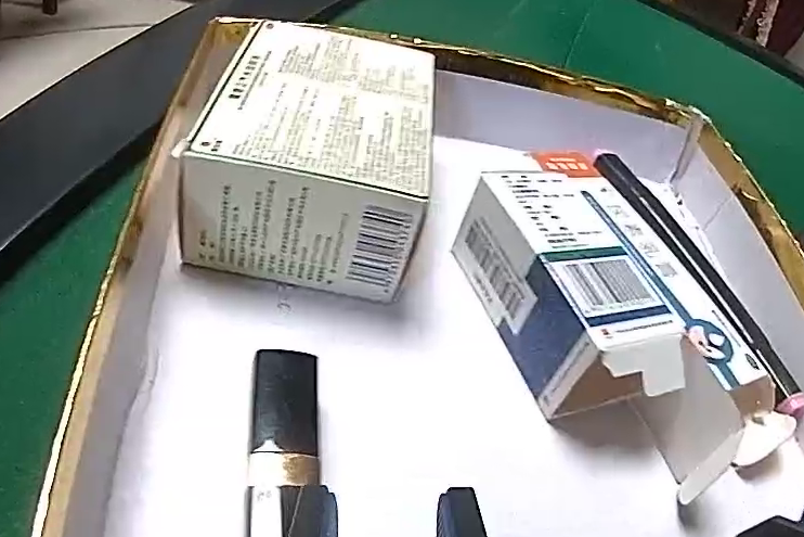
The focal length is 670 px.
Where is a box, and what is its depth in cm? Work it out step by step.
Position in the image: (310, 149)
Opposite edges: (191, 133), (429, 180)
Size in pixels = √((429 − 191)² + (180 − 133)²) = 243 px
Actual size ≈ 6.8 cm
Distance = focal length × actual size / size in pixels = 670 × 6.8 / 243 = 18.7 cm
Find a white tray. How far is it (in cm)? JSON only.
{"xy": [424, 403], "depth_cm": 18.7}
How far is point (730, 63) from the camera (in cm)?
49.6
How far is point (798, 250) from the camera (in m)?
0.218
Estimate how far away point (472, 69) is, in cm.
26.5
